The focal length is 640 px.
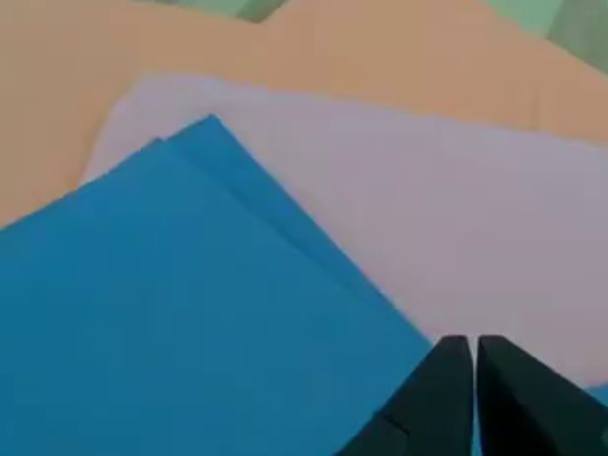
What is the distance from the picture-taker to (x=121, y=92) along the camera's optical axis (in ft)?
0.88

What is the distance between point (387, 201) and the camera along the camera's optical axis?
0.23m

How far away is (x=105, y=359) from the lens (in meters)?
0.20

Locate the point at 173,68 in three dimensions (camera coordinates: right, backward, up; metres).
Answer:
(-0.052, -0.276, 0.065)

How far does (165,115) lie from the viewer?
0.26m

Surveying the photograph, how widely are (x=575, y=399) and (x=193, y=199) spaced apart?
0.590 feet

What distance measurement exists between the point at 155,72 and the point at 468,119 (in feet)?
0.42

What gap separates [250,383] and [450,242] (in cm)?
8.5

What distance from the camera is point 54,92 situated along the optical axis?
26.9 centimetres

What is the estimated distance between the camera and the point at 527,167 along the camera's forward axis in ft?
0.80

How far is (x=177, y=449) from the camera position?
18.7cm

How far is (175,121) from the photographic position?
0.26 m

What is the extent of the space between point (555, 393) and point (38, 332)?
0.17 m

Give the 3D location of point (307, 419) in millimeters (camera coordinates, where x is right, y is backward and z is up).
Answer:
(2, -190, -57)

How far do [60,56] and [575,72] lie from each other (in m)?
0.22

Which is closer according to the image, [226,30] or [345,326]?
[345,326]

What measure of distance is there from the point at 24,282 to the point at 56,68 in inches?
3.92

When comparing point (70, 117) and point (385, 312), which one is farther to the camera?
point (70, 117)

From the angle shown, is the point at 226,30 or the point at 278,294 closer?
the point at 278,294

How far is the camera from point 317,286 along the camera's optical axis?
215 millimetres

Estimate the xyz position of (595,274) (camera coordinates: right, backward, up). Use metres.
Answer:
(0.104, -0.216, -0.016)
